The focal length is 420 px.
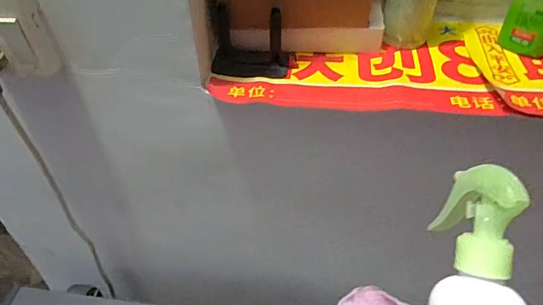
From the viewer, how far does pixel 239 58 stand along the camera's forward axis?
1.575ft

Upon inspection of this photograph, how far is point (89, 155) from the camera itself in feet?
1.846

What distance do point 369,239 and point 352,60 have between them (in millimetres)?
307

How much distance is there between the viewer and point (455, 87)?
1.475 ft

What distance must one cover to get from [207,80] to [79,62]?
0.142 m

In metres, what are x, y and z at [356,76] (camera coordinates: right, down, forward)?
(0.094, -0.084, 0.472)

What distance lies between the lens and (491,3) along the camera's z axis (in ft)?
1.709

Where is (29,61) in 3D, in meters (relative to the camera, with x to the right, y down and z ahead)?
(-0.253, -0.095, 0.433)

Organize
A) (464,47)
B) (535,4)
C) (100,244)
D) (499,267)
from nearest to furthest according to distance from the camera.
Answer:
(499,267)
(535,4)
(464,47)
(100,244)

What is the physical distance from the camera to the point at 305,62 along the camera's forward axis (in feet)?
1.619

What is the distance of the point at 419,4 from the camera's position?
0.467 m

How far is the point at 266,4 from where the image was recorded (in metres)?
0.450

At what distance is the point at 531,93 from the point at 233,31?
0.317 metres

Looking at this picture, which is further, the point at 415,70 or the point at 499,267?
the point at 415,70

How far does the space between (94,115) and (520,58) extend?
0.503m

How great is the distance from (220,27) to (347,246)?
387mm

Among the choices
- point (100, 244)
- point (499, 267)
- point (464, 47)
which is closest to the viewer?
point (499, 267)

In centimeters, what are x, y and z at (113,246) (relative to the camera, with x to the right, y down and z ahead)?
(-26.8, 16.0, 70.9)

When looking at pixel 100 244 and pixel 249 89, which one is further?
pixel 100 244

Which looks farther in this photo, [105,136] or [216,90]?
[105,136]

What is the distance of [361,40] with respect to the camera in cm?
49.8

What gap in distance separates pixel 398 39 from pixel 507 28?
0.395ft

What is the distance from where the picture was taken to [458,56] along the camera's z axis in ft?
1.602
